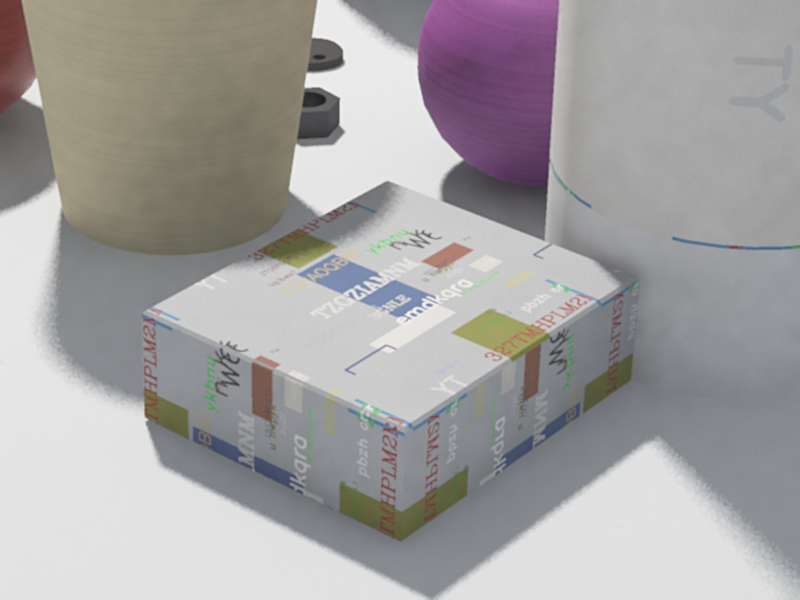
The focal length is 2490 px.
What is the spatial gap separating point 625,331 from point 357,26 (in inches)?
8.73

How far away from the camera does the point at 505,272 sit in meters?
0.58

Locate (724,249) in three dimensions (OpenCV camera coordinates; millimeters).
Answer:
(74, -12, 568)

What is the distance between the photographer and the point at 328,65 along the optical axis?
0.74 m

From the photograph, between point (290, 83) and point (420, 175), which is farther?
point (420, 175)

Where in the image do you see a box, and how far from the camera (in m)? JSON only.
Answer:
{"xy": [389, 354], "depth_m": 0.544}

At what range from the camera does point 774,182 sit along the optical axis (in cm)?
55.9

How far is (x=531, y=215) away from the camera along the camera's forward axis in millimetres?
665

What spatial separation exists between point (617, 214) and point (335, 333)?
0.07m

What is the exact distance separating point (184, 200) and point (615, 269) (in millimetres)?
118

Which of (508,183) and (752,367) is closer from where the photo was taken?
(752,367)

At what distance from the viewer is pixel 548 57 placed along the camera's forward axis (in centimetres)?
63.8

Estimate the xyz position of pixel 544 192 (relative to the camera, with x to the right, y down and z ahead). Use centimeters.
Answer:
(3.9, -2.9, 67.7)

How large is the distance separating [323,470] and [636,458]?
74 millimetres

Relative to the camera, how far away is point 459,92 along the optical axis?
25.52 inches

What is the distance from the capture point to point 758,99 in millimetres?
549

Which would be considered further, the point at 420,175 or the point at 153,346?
the point at 420,175

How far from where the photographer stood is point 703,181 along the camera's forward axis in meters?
0.56
